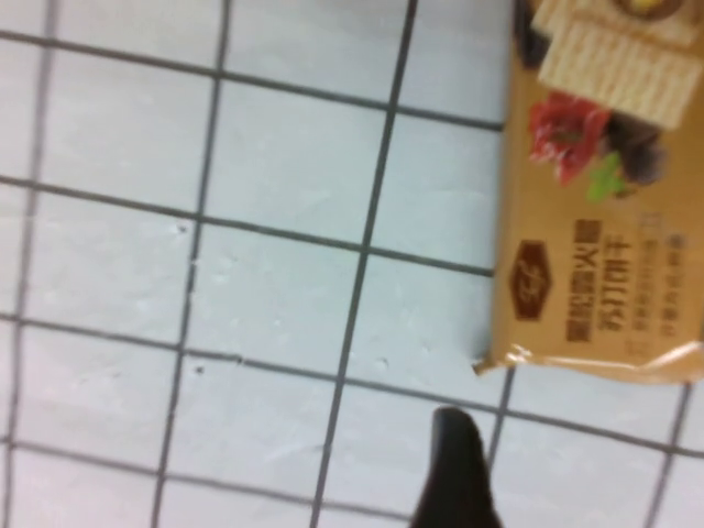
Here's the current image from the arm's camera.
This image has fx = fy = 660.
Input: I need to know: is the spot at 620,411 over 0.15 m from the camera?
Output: yep
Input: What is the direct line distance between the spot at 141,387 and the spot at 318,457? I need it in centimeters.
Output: Straight line: 6.8 cm.
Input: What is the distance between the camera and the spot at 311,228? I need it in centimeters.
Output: About 22.6 cm from the camera.
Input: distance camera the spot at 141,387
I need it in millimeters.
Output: Approximately 236 mm.
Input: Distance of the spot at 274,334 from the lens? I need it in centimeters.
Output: Looks like 23.2 cm.
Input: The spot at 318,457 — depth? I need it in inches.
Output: The camera is 9.5 in from the spot at 318,457.
